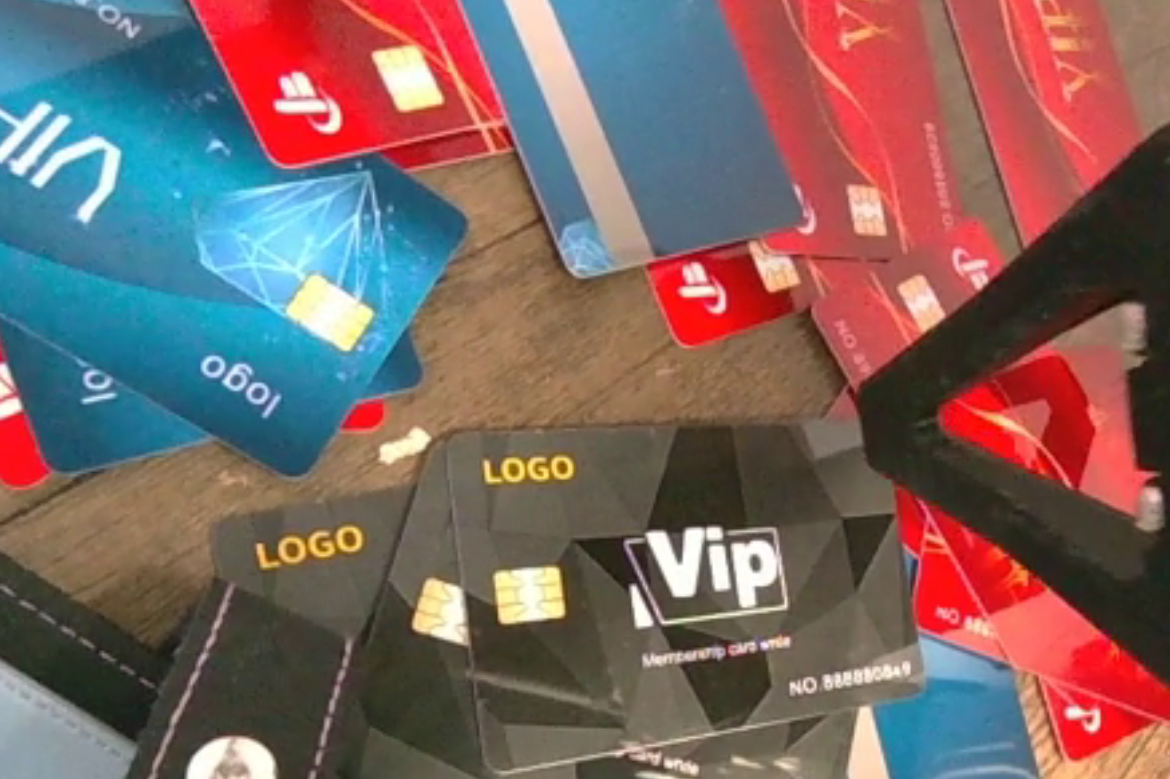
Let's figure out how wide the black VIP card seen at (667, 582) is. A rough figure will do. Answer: 2 in
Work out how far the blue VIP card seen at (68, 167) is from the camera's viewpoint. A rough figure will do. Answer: 6 in
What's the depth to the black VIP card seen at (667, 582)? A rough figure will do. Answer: 7 in
